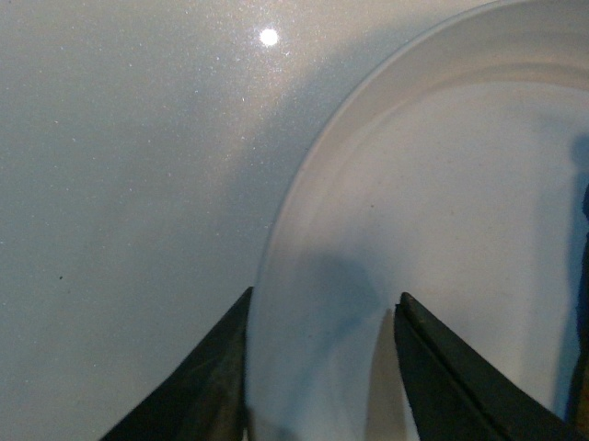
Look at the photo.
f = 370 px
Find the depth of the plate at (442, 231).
I'd say 10.6 centimetres.
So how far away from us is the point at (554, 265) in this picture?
Approximately 11.0 centimetres.
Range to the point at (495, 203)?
Maybe 10.9 centimetres.
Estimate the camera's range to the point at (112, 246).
I'd say 10.6 centimetres.
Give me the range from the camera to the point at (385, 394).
I'd say 10.1 centimetres.
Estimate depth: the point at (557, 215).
The camera is 11.1 centimetres from the point at (557, 215).
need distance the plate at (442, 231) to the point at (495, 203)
1.9 centimetres
